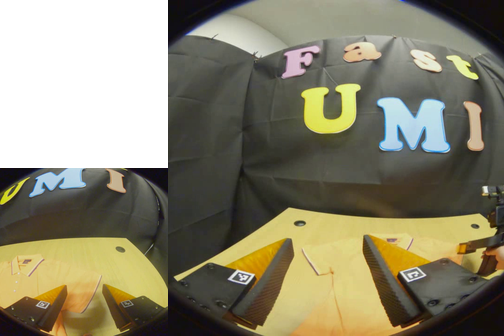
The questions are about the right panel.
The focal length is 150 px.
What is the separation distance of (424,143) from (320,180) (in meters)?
0.622

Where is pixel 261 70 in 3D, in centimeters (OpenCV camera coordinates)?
(-55.2, -86.7, 81.1)

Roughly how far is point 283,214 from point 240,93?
1050 millimetres

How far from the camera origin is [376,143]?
2.531 feet

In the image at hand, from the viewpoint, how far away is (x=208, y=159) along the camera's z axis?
2.319 feet

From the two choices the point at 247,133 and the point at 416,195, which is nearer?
the point at 416,195

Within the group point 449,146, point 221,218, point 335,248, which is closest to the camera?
point 335,248

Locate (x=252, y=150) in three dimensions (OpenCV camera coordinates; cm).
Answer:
(-58.0, -14.3, 91.5)

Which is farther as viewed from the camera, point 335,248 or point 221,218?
point 221,218

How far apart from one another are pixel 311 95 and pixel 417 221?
99.3cm

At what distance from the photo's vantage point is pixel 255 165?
0.923 metres

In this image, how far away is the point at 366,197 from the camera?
796mm

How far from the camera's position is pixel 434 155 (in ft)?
2.245

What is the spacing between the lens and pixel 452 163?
666 millimetres

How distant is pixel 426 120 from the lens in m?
0.644

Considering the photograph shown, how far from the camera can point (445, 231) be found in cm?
52.0

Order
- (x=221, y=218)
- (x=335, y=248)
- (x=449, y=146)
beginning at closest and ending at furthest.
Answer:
1. (x=335, y=248)
2. (x=449, y=146)
3. (x=221, y=218)

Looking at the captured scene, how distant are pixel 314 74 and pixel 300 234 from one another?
1033 millimetres

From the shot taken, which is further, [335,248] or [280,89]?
[280,89]

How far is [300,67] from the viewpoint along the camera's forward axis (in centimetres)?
75.1

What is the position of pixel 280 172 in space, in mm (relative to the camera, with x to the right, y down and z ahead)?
(-349, 31, 897)

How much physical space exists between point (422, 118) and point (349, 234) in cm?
75.0

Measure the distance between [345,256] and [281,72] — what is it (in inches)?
49.42
